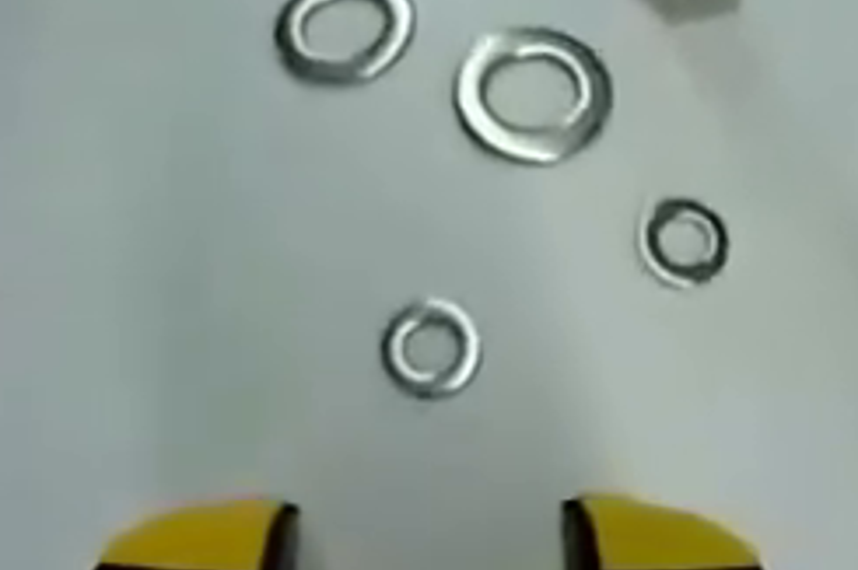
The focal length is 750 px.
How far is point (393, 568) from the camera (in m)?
0.12
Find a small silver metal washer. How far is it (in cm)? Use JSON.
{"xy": [432, 312], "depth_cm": 14.9}
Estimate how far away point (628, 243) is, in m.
0.15
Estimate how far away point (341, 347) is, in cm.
14.8
